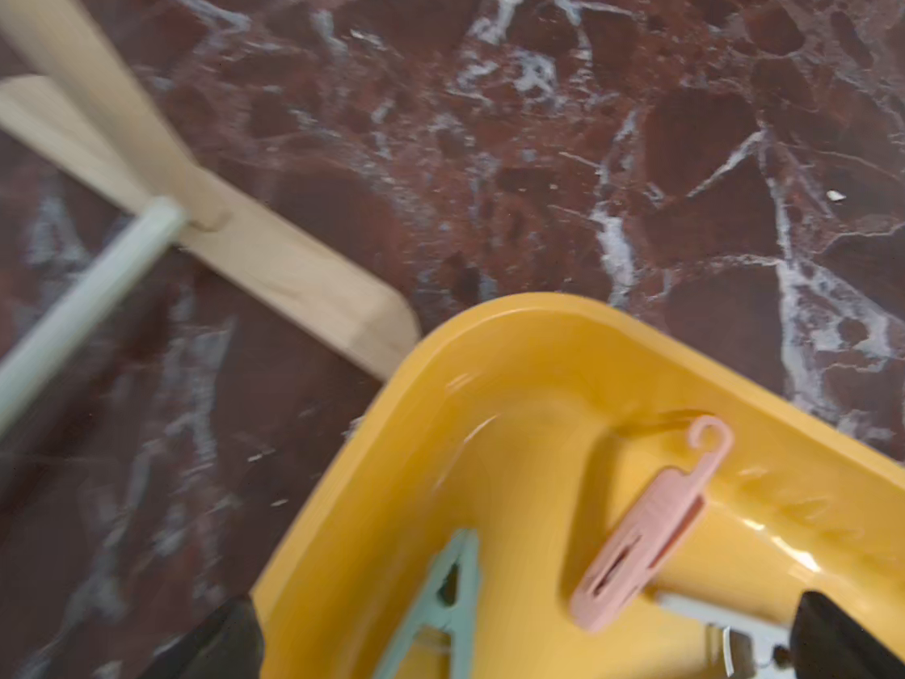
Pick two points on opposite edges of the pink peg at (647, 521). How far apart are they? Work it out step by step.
Physical size ~ 2.0 cm
Endpoints: (628, 508), (680, 544)
Size in pixels = sqrt((680 - 628)**2 + (544 - 508)**2) = 63 px
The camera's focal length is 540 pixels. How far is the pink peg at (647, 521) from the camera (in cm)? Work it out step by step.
Distance from the camera = focal length * physical size / size in pixels = 540 * 2.0 / 63 = 17.1 cm
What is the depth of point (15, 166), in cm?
24.0
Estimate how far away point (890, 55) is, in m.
0.304
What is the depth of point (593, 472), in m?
0.205
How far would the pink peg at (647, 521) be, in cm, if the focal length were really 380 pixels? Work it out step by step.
Distance from the camera = focal length * physical size / size in pixels = 380 * 2.0 / 63 = 12.1 cm
